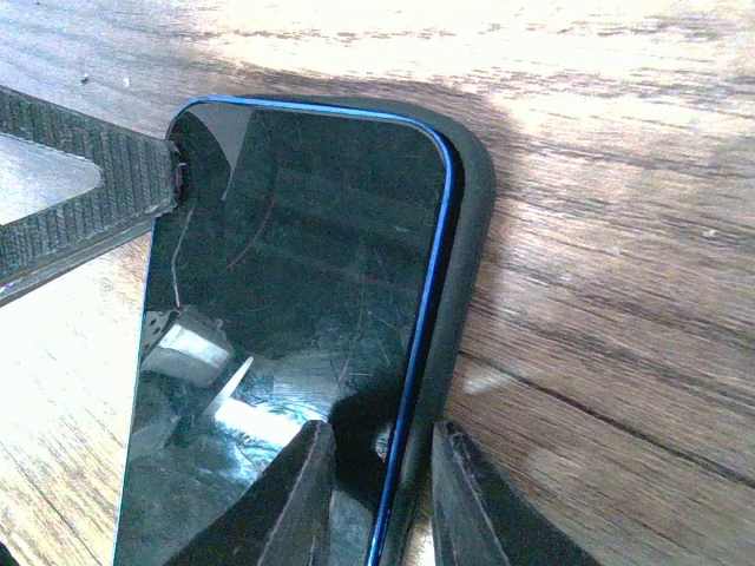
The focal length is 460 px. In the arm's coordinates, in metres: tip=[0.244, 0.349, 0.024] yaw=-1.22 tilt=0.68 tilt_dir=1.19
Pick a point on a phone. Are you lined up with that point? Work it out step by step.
Phone: pixel (319, 248)
Spot straight below the gripper: (382, 449)
Gap right in the image ≈ -0.015 m
Gap up in the image ≈ 0.042 m
Image right, in the arm's axes = (cos(yaw), sin(yaw)) = (cos(-1.22), sin(-1.22)) = (0.344, -0.939)
Image up, in the arm's axes = (-sin(yaw), cos(yaw)) = (0.939, 0.344)
Move = gap right × image right + gap up × image up = -0.015 × (0.344, -0.939) + 0.042 × (0.939, 0.344) = (0.034, 0.029) m
New position = tip + move = (0.244, 0.349) + (0.034, 0.029) = (0.278, 0.378) m
Distance to move = √(0.034² + 0.029²) = 0.045 m
Lined up (within 0.02 m)? 0.045 ≥ 0.02, so no
